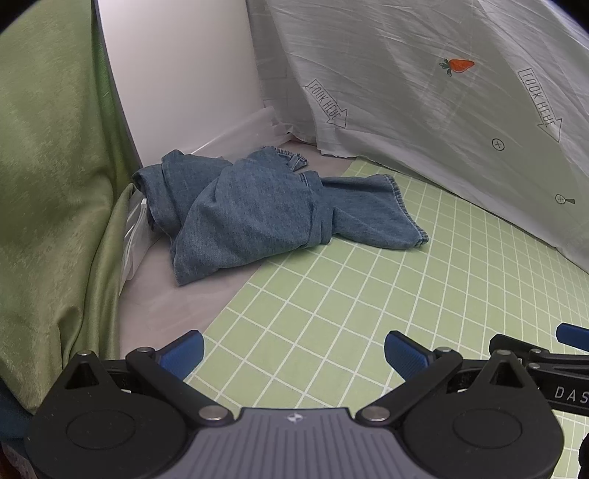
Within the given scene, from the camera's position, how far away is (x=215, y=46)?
41.5cm

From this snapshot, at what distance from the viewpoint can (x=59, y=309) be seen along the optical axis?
253mm

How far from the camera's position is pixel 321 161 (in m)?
0.58

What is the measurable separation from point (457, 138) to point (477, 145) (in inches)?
1.81

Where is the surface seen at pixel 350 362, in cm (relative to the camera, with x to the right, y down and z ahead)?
(6.0, 9.9, 29.0)

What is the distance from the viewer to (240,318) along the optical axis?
323 mm

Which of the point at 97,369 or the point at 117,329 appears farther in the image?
the point at 117,329

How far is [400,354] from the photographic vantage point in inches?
4.51

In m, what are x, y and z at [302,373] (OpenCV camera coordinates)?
(0.007, 0.108, 0.281)

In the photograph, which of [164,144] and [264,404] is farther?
[164,144]

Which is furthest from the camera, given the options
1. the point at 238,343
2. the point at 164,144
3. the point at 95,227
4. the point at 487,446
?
the point at 164,144

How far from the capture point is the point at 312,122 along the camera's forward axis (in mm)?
574

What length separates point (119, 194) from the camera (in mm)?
418

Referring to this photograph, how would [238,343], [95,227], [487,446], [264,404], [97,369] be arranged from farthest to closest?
1. [95,227]
2. [238,343]
3. [264,404]
4. [97,369]
5. [487,446]

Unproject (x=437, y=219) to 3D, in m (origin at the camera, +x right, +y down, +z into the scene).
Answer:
(0.264, -0.097, 0.464)

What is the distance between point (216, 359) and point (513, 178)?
2.079 ft

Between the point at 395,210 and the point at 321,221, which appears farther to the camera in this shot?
the point at 395,210

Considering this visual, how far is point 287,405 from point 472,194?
55.7cm

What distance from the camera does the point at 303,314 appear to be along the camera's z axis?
33.0cm

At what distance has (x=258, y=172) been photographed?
15.55 inches

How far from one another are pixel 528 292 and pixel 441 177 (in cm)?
30.7

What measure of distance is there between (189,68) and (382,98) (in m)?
0.39

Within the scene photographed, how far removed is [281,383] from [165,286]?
0.664ft
